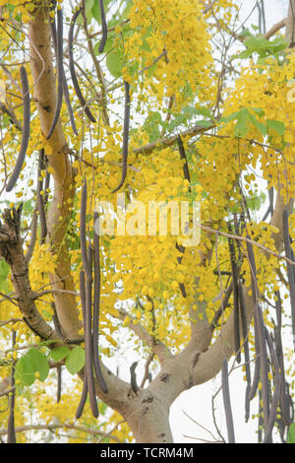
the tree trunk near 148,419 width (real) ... 0.4 feet.
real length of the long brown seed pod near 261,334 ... 1.3 feet.
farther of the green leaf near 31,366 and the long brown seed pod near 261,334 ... The green leaf.
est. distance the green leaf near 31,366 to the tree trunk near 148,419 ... 1.4 feet.
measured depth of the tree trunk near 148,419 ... 7.6 feet.
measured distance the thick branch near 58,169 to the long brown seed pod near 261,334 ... 2.3 feet.
